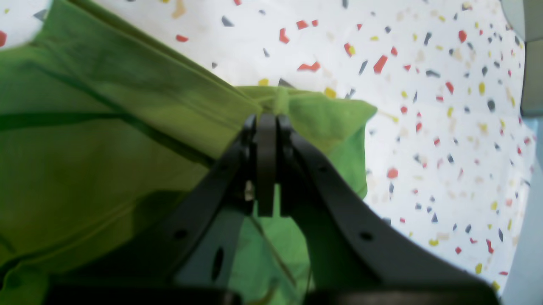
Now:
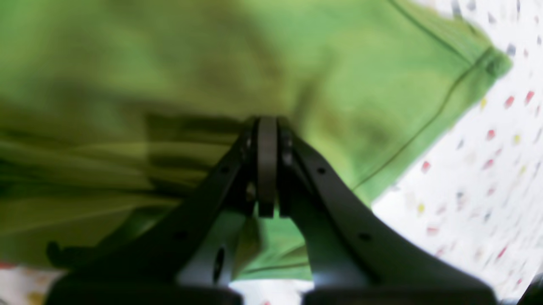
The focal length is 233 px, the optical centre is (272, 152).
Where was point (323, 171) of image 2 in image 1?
on the gripper
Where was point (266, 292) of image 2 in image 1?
out of view
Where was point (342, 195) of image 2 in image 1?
on the gripper
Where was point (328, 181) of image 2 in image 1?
on the gripper
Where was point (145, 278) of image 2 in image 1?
on the gripper
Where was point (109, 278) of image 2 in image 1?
on the gripper
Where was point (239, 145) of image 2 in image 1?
on the gripper
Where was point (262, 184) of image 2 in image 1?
on the gripper
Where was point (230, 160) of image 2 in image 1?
on the gripper
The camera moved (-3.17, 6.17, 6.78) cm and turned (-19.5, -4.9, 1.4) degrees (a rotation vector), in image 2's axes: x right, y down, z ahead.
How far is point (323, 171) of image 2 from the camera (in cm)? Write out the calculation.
In image 1: it moves with the camera, so can't triangulate
Depth by eye: about 8.2 cm
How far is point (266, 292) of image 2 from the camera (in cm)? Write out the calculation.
In image 1: out of view, so can't triangulate
Depth by eye: about 15.6 cm
